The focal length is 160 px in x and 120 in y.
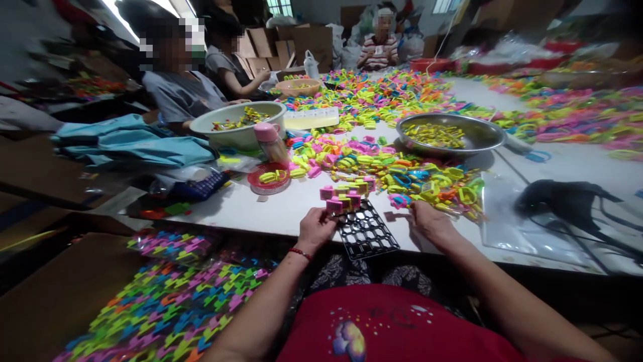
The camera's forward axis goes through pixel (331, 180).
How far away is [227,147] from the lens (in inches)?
22.14

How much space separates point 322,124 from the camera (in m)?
0.793

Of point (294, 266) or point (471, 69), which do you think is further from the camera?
point (471, 69)

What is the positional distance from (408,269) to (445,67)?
7.104 feet

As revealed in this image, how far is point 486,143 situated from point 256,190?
879 mm

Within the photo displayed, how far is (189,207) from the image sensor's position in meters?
0.483

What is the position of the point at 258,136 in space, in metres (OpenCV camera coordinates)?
(-0.222, -0.178, 0.482)

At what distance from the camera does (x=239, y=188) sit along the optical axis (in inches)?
21.44

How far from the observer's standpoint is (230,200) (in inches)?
19.91

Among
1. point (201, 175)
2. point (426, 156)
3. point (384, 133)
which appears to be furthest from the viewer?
point (384, 133)

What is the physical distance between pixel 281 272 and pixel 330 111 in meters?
0.902

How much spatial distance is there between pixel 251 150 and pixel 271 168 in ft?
0.384

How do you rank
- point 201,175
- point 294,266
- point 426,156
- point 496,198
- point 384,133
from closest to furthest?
point 294,266
point 201,175
point 496,198
point 426,156
point 384,133

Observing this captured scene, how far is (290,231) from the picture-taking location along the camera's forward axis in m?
0.418

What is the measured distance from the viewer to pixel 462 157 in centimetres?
55.3

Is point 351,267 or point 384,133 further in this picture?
point 384,133

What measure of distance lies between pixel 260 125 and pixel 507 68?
2030 mm

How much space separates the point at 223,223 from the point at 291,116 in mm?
745

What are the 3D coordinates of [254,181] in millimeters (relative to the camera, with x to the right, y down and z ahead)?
(-271, 7, 555)

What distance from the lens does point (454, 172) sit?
1.571 feet

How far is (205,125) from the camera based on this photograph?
603 millimetres

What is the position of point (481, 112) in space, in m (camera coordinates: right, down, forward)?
(0.783, -0.466, 0.819)
